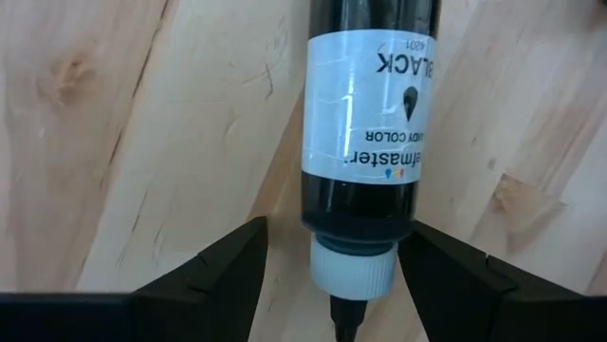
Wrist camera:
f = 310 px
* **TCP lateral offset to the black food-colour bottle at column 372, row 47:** right 0.5 cm
